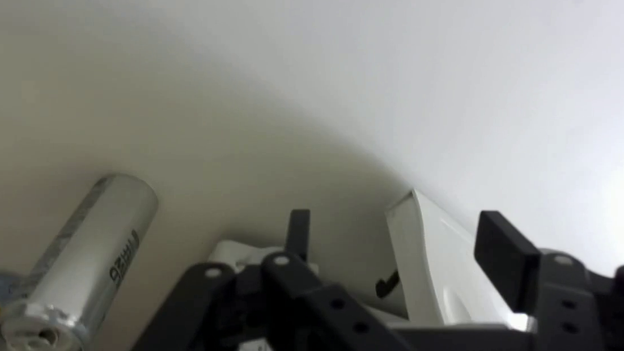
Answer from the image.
(1) Estimate the real-world distance between the spot at <550, 266> and the spot at <69, 214>. Give it in cm.
Solution: Looks like 40.2 cm.
(2) Quick one: the spot at <374, 157> nearer the lens than the spot at <258, 45>? Answer yes or no.
Solution: No.
(3) Let me know the depth of the spot at <69, 214>. Give it in cm.
Solution: That's 38.9 cm.
